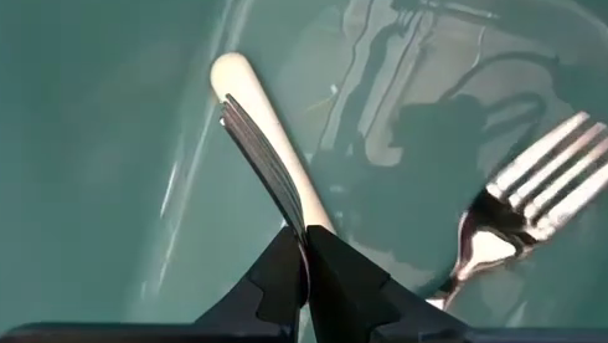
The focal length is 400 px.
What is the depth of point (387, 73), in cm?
15.0
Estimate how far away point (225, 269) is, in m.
0.182
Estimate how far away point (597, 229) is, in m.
0.124
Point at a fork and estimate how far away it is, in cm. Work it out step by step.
Position in the image: (545, 187)
Edge pixels: (449, 274), (606, 129)
Span in the image = √((606 - 449)² + (274 - 129)²) = 214 px
Real span ≈ 6.7 cm
Distance from the camera = focal length · real span / span in the image = 400 · 6.7 / 214 = 12.5 cm
